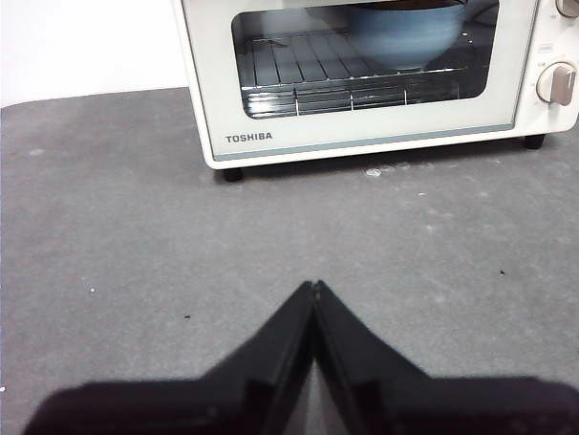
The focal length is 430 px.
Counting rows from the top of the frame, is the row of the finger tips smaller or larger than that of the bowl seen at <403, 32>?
The row number is larger for the finger tips.
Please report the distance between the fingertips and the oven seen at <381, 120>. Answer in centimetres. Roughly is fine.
roughly 30 centimetres
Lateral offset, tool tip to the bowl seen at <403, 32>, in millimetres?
Best guess: 73 millimetres to the right.
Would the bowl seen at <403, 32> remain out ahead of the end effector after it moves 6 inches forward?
Yes
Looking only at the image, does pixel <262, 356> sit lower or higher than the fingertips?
In the image, pixel <262, 356> appears lower than the fingertips.
